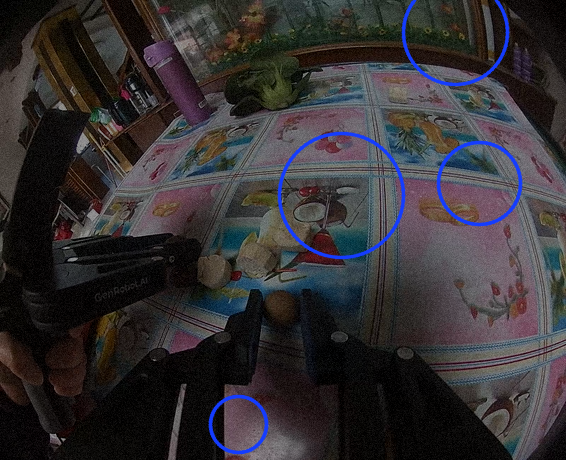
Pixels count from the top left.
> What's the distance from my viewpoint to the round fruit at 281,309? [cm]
Maybe 10.8cm.
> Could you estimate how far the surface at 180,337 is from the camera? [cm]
I'd say 13.7cm.
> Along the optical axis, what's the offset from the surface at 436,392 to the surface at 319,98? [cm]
It's 24.5cm farther away.
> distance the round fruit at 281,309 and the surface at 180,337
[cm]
Roughly 8.7cm.
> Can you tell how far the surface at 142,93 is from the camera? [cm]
Approximately 114.5cm.
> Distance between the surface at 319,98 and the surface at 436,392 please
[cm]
Close to 36.4cm.
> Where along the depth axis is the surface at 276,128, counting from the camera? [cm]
It's about 26.2cm away.
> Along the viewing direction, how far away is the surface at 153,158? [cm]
Estimated at 35.8cm.
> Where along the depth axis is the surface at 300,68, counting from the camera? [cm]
It's about 26.7cm away.
